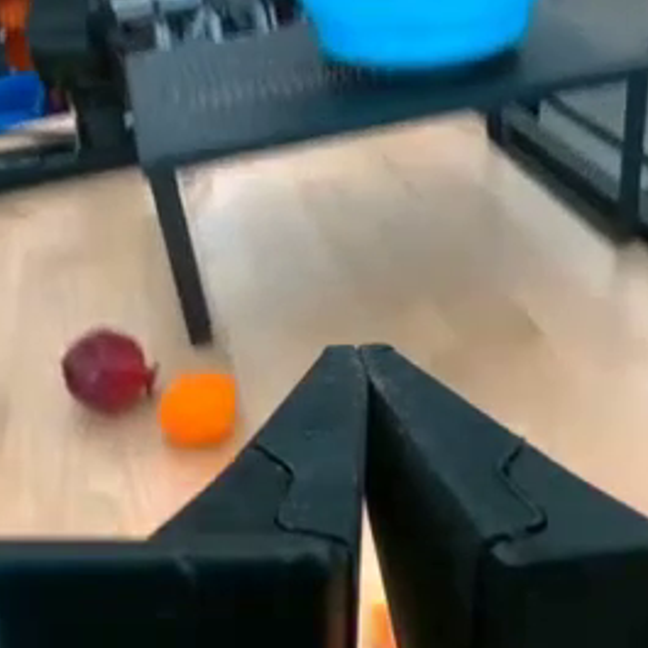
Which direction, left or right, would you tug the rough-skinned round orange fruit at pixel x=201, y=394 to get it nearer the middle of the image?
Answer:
Right.
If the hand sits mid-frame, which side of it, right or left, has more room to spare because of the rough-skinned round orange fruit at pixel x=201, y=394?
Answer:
Right.
